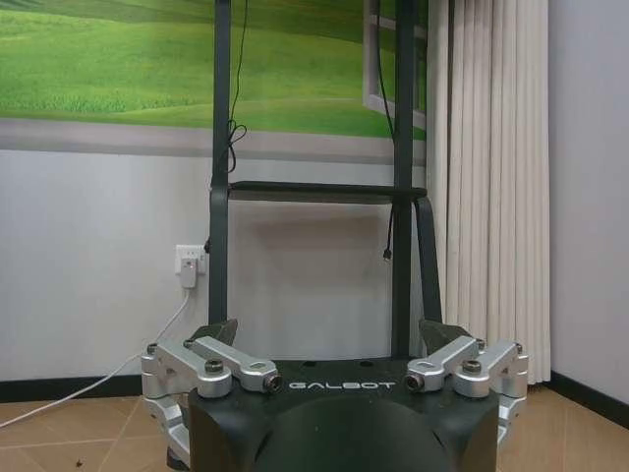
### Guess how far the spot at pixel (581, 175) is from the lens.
approximately 41.9in

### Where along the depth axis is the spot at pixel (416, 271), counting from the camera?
approximately 44.4in

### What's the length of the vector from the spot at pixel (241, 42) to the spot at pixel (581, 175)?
approximately 40.8in

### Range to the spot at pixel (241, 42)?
approximately 43.6in

